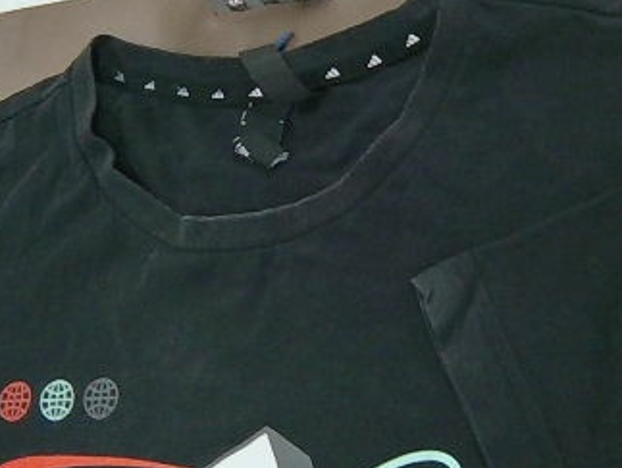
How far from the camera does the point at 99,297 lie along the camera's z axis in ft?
1.33

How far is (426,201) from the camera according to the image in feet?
1.18

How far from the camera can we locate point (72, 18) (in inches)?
18.90

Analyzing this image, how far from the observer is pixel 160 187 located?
414mm

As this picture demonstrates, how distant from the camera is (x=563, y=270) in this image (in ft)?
1.08

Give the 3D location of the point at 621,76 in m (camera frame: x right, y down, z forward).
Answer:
(0.122, -0.062, 0.346)

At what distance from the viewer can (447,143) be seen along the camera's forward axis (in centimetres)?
36.5

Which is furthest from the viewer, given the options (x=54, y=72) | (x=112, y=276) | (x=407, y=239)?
(x=54, y=72)

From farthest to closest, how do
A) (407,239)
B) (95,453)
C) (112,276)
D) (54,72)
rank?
(54,72) → (112,276) → (95,453) → (407,239)

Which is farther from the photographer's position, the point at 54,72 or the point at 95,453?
the point at 54,72

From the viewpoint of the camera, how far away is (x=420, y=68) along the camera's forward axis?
15.22 inches

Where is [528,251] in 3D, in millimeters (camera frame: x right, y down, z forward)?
(83, 7, 337)

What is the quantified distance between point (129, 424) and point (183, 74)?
166mm

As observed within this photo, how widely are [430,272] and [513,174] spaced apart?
51 millimetres

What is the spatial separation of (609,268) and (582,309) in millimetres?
18

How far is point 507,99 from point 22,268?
0.788ft

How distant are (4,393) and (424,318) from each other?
19.8cm

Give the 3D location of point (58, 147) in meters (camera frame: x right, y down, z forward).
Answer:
(-0.126, -0.043, 0.445)

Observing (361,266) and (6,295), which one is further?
(6,295)

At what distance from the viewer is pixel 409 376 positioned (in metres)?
0.34

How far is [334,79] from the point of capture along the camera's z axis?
0.40 meters

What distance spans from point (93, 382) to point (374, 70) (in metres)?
0.18

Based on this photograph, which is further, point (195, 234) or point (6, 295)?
point (6, 295)
